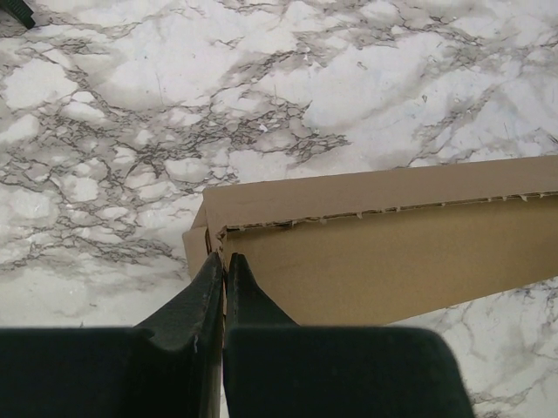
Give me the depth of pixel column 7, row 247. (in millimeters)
293 millimeters.
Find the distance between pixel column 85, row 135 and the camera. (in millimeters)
316 millimeters.
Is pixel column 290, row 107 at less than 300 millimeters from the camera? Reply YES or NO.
NO.
